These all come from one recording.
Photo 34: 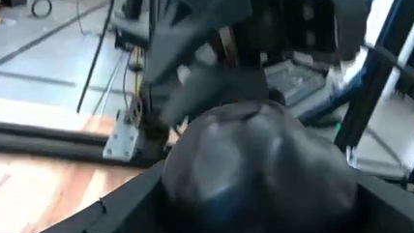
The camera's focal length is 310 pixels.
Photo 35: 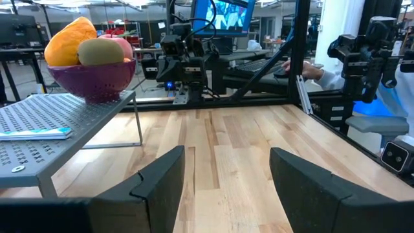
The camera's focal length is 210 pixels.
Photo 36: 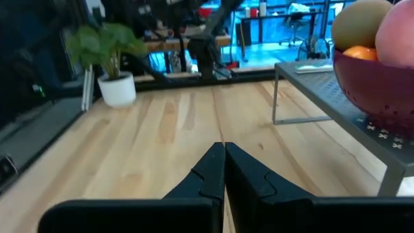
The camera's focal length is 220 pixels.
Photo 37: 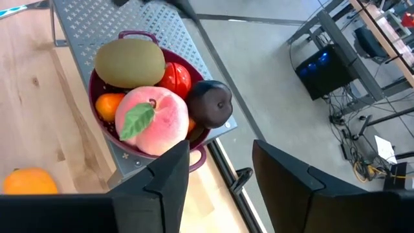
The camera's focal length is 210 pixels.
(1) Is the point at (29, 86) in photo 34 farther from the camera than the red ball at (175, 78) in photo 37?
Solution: yes
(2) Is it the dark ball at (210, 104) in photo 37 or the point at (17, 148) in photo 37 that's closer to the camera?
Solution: the dark ball at (210, 104) in photo 37
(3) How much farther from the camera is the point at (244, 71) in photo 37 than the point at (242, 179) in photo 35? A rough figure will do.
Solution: 183cm
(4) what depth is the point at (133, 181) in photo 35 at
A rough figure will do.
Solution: approx. 7cm
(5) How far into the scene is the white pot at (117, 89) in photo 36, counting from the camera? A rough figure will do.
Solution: approx. 61cm
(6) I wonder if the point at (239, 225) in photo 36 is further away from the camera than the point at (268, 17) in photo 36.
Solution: no
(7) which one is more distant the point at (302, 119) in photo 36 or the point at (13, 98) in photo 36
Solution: the point at (13, 98) in photo 36
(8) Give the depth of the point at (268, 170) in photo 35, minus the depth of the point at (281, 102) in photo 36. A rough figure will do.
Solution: -29cm
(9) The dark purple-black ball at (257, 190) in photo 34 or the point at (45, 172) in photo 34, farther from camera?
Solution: the point at (45, 172) in photo 34
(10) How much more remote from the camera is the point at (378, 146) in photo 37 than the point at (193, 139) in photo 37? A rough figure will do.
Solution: approx. 228cm
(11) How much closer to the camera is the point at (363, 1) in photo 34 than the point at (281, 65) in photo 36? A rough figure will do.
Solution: 25cm
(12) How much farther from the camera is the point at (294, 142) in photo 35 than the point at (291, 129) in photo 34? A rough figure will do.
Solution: 30cm
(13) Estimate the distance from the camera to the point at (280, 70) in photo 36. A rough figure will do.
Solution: approx. 43cm
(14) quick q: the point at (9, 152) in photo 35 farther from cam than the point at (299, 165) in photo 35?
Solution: yes
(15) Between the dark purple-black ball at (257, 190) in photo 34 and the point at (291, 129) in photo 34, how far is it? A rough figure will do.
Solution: approx. 2cm
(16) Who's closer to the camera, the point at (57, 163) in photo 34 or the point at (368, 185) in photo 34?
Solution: the point at (368, 185) in photo 34
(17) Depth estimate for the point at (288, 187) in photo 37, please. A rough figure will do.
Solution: approx. 7cm
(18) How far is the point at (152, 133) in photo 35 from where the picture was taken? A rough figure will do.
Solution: approx. 43cm
